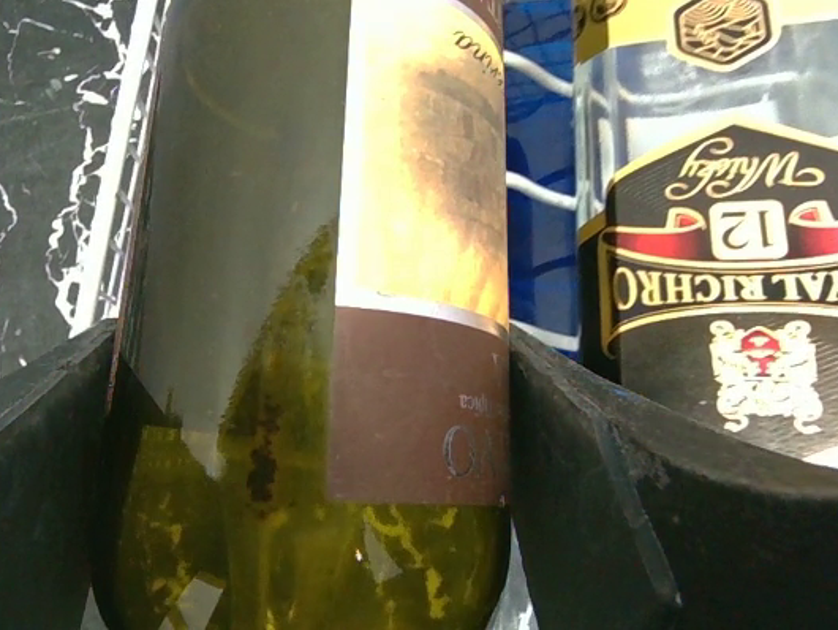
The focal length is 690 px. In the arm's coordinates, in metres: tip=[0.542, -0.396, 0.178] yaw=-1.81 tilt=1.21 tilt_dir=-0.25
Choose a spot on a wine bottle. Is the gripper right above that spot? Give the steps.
Wine bottle: at (304, 512)
Spot straight below the gripper: (307, 338)
Error right in the picture ≈ -0.001 m
Error up in the picture ≈ -0.035 m
Picture right, in the arm's axes = (cos(yaw), sin(yaw)) = (cos(-1.81), sin(-1.81)) = (-0.237, -0.972)
Picture up, in the arm's axes = (-sin(yaw), cos(yaw)) = (0.972, -0.237)
Move = error right × picture right + error up × picture up = -0.001 × (-0.237, -0.972) + (-0.035) × (0.972, -0.237) = (-0.034, 0.009) m
New position = tip + move = (0.542, -0.396) + (-0.034, 0.009) = (0.508, -0.387) m
Length of the move = √((-0.034)² + 0.009²) = 0.035 m
Lined up (within 0.02 m)? 0.035 ≥ 0.02, so no
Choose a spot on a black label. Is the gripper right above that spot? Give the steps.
Black label: at (766, 309)
Spot straight below the gripper: (307, 338)
Error right in the picture ≈ 0.083 m
Error up in the picture ≈ 0.000 m
Picture right, in the arm's axes = (cos(yaw), sin(yaw)) = (cos(-1.81), sin(-1.81)) = (-0.237, -0.972)
Picture up, in the arm's axes = (-sin(yaw), cos(yaw)) = (0.972, -0.237)
Move = error right × picture right + error up × picture up = 0.083 × (-0.237, -0.972) + 0.000 × (0.972, -0.237) = (-0.020, -0.081) m
New position = tip + move = (0.542, -0.396) + (-0.020, -0.081) = (0.522, -0.477) m
Length of the move = √((-0.020)² + (-0.081)²) = 0.083 m
Lined up (within 0.02 m)? 0.083 ≥ 0.02, so no
